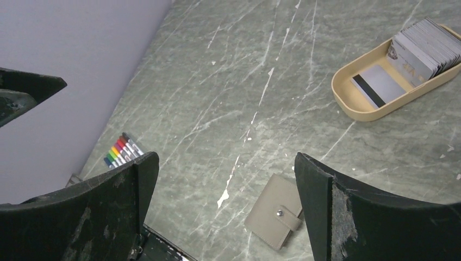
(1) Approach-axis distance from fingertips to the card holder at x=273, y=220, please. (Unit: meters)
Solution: 0.055m or so.
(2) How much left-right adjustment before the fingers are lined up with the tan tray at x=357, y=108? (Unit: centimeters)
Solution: 22.2cm to the right to line up with the tan tray at x=357, y=108.
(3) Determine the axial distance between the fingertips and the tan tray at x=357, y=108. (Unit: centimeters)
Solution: Estimated 21.3cm.
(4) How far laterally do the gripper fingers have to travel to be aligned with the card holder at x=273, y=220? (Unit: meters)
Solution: Roughly 0.069m to the right.
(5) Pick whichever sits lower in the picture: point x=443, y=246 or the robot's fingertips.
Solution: Point x=443, y=246 is lower in the picture.
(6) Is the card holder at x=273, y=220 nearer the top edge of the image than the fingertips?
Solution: No.
